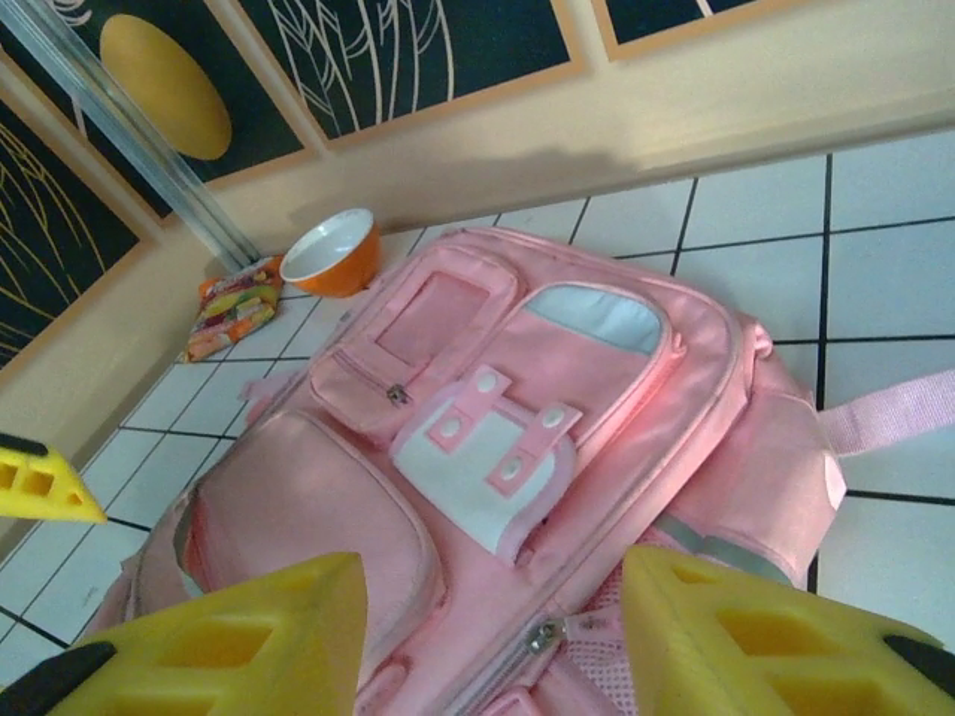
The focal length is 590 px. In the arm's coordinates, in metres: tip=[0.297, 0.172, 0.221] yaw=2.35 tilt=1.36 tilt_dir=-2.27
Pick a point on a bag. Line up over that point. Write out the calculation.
Bag: at (528, 406)
Spot straight below the gripper: below the image
Gap right in the image ≈ -0.034 m
Gap up in the image ≈ 0.180 m
Image right, in the arm's axes = (cos(yaw), sin(yaw)) = (cos(2.35), sin(2.35)) = (-0.703, 0.711)
Image up, in the arm's axes = (-sin(yaw), cos(yaw)) = (-0.711, -0.703)
Move = gap right · image right + gap up · image up = -0.034 · (-0.703, 0.711) + 0.180 · (-0.711, -0.703) = (-0.104, -0.151) m
New position = tip + move = (0.297, 0.172) + (-0.104, -0.151) = (0.193, 0.021) m
Length of the move = √((-0.104)² + (-0.151)²) = 0.183 m
Lined up before the move (within 0.02 m)? 0.183 ≥ 0.02, so no
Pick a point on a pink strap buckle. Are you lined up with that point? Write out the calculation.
Pink strap buckle: at (488, 384)
Spot straight below the gripper: below the image
Gap right in the image ≈ -0.056 m
Gap up in the image ≈ 0.206 m
Image right, in the arm's axes = (cos(yaw), sin(yaw)) = (cos(2.35), sin(2.35)) = (-0.703, 0.711)
Image up, in the arm's axes = (-sin(yaw), cos(yaw)) = (-0.711, -0.703)
Move = gap right · image right + gap up · image up = -0.056 · (-0.703, 0.711) + 0.206 · (-0.711, -0.703) = (-0.107, -0.185) m
New position = tip + move = (0.297, 0.172) + (-0.107, -0.185) = (0.190, -0.013) m
Length of the move = √((-0.107)² + (-0.185)²) = 0.214 m
Lined up (within 0.02 m)? 0.214 ≥ 0.02, so no
